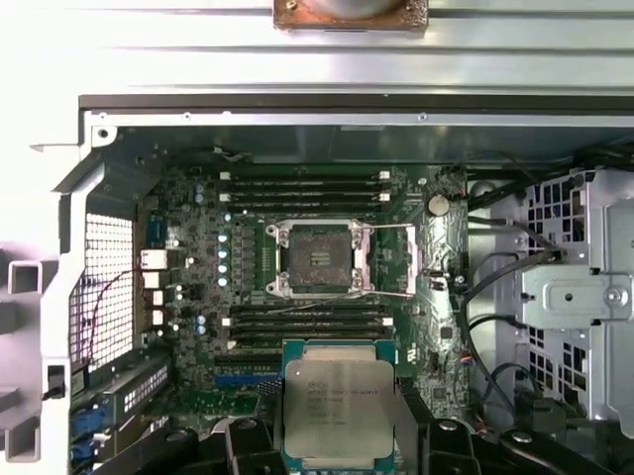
### Which has the lower depth value, the green motherboard at <199, 248> or the cpu at <339, 410>?
the cpu

### whats closer to the camera the socket at <315, 259> or the point at <598, 287>
the point at <598, 287>

### Which one's further back, the point at <498, 63> or the point at <56, 149>?
the point at <498, 63>

### how far the cpu at <339, 410> from the socket at <315, 259>
22.8 centimetres

### Is the point at <109, 299> nearer to the point the photo was taken from than the point at <217, 351>? True or false?
true

